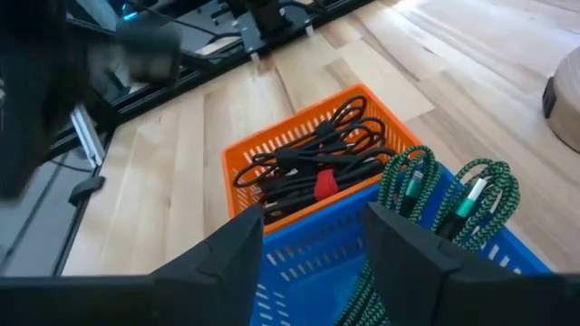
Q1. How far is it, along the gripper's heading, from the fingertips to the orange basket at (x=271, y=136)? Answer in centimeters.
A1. 18.6

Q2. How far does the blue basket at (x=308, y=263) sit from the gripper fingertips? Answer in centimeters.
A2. 12.8

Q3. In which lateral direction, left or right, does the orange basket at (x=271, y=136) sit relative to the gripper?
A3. left

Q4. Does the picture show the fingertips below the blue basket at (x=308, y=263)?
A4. no

